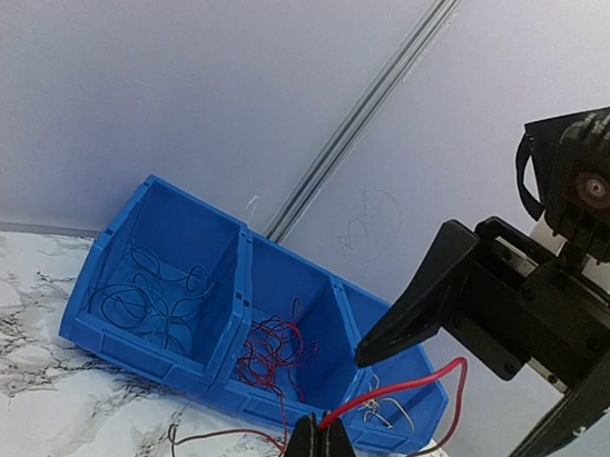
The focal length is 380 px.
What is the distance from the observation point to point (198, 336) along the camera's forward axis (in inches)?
16.19

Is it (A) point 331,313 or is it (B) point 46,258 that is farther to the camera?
(A) point 331,313

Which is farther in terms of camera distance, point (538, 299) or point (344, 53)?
point (344, 53)

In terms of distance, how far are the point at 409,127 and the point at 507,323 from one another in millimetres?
573

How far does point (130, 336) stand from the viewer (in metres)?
0.31

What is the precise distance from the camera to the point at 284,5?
18.00 inches

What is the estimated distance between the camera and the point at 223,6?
405mm

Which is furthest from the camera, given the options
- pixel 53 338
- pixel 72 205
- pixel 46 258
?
pixel 72 205

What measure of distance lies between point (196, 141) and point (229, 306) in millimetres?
282

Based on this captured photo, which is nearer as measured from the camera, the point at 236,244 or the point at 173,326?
the point at 173,326

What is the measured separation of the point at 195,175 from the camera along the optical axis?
0.57 meters

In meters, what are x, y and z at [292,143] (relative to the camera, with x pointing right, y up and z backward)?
(-0.024, 0.154, -0.672)

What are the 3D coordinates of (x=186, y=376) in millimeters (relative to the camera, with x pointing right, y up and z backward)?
(-111, -137, -320)

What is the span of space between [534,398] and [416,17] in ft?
2.38

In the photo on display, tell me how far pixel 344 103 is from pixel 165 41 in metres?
0.38

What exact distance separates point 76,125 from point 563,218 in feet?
1.55

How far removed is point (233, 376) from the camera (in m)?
0.42

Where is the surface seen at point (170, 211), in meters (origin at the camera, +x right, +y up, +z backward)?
(-0.181, 0.023, -0.486)

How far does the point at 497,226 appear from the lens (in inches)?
6.90

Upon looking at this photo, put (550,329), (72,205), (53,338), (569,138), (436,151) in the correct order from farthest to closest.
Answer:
(436,151) → (72,205) → (53,338) → (550,329) → (569,138)

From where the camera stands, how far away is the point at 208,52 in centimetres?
44.2

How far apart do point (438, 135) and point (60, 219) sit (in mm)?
633

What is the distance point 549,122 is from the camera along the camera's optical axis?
0.18 meters
